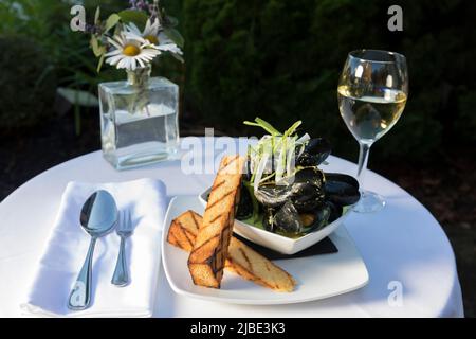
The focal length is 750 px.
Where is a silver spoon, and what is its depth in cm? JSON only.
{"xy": [95, 228], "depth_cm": 95.6}
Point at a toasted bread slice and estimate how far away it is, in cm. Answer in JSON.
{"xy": [217, 225], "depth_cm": 85.9}
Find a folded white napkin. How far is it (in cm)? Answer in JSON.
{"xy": [105, 254], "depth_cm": 91.6}
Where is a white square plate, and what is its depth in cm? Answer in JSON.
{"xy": [246, 291], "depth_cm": 84.8}
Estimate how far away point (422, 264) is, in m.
0.926
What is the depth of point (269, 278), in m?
0.854
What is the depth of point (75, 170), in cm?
117.2
